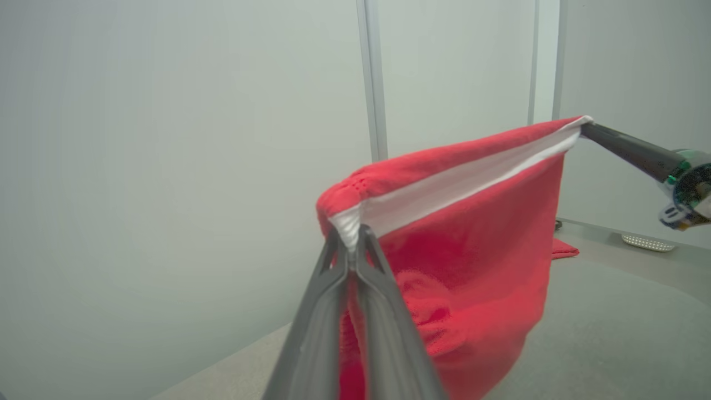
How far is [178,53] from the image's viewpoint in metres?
0.383

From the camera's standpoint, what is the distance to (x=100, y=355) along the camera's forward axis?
1.323 ft

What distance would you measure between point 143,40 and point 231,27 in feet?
0.413

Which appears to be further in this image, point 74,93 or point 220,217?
point 220,217

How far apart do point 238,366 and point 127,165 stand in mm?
342

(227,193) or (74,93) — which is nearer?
(74,93)

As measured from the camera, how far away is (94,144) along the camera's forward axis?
35.3 centimetres

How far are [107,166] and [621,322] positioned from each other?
2.632ft

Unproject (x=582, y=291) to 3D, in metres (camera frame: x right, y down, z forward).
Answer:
(0.418, 0.146, 0.487)

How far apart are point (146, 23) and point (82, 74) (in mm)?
107

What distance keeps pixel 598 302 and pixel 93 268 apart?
2.661ft

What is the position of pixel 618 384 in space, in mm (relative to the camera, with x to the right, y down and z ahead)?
(337, 221, 328)

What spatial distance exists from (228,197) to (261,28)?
0.945 feet

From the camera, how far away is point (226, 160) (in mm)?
456

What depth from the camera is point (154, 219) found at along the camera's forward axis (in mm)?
412

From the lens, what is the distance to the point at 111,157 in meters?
0.366

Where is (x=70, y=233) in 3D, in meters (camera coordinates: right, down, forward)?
(-0.394, 0.029, 0.359)

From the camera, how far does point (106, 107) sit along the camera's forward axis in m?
0.351

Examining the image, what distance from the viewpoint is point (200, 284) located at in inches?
18.38

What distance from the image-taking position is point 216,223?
0.465 meters

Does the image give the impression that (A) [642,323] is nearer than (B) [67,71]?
No
